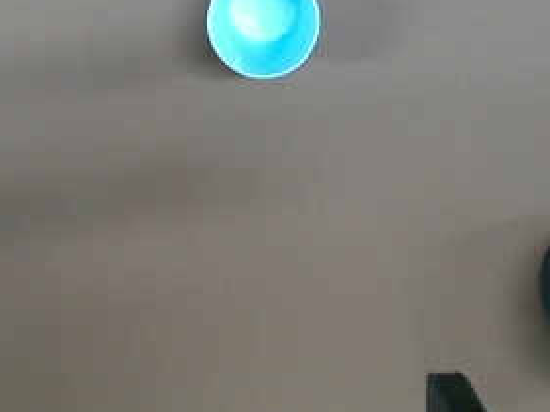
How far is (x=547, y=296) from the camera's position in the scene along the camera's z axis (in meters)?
0.66

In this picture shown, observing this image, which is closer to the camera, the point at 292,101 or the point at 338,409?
the point at 292,101

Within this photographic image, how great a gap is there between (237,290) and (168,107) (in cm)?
17.0

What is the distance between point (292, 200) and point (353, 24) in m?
0.15

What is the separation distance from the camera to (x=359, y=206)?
2.102 ft

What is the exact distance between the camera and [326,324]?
67.9 centimetres

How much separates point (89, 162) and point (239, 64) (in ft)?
0.52

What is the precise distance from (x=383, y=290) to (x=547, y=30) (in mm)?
254

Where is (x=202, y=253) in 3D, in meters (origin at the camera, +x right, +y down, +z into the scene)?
(-0.062, 0.038, 0.653)

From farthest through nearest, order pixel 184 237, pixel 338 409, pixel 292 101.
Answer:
1. pixel 338 409
2. pixel 184 237
3. pixel 292 101

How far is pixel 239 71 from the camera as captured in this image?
551 mm

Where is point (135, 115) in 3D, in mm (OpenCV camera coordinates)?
(-113, -73, 608)

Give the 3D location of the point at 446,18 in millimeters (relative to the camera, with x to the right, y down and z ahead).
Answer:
(134, -147, 587)

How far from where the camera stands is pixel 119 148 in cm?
61.8

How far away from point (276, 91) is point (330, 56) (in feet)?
0.17

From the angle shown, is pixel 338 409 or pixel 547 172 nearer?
pixel 547 172

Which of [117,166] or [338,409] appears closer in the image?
[117,166]

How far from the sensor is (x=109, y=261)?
0.65 metres

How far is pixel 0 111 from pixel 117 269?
0.16 metres

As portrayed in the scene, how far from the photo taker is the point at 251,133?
0.62m

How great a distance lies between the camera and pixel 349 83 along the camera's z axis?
60.4cm

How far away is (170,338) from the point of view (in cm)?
68.0

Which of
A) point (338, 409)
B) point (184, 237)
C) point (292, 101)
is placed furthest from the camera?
point (338, 409)
